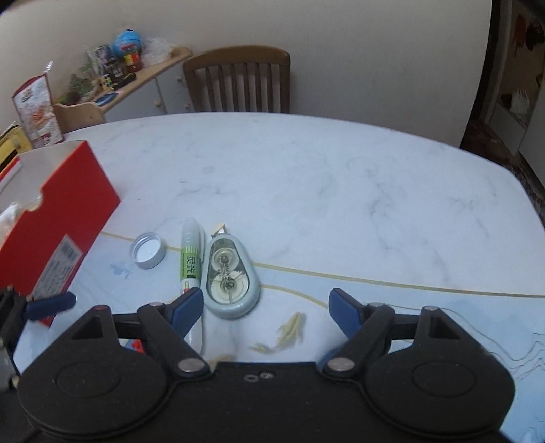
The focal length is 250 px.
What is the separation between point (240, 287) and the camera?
212mm

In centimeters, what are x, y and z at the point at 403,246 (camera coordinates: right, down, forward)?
(14.3, 1.3, 23.8)

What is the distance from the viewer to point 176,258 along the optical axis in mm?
253

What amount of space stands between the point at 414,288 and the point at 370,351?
0.602 ft

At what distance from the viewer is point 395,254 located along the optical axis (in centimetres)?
23.3

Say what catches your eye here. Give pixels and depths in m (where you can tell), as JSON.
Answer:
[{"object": "lid", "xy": [149, 249], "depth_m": 0.257}, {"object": "wooden chair", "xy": [238, 82], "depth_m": 0.955}, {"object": "cluttered sideboard", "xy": [112, 82]}, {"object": "correction tape", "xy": [229, 278], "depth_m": 0.218}]

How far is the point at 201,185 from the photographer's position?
319 mm

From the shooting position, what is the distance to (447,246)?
231 millimetres

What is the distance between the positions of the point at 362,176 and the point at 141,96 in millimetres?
758

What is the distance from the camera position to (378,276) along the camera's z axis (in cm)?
22.2

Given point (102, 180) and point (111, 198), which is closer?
point (102, 180)

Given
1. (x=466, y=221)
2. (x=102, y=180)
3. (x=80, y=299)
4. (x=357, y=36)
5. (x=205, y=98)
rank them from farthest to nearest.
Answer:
1. (x=205, y=98)
2. (x=357, y=36)
3. (x=102, y=180)
4. (x=466, y=221)
5. (x=80, y=299)

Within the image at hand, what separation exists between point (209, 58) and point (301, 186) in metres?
0.887

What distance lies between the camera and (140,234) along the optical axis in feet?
0.910

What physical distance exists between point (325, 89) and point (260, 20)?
40.6 cm

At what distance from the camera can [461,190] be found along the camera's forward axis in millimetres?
280

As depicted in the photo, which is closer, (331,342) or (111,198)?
(331,342)

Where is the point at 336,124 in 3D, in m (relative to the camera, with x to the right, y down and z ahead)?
(0.117, -0.184, 0.389)
